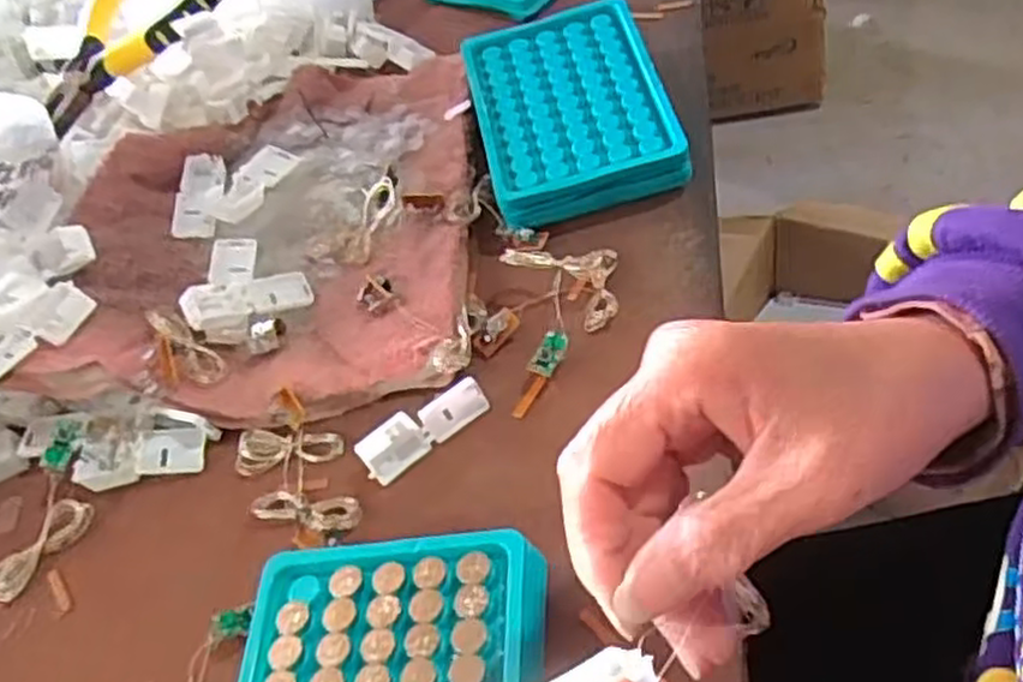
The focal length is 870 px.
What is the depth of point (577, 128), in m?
0.44
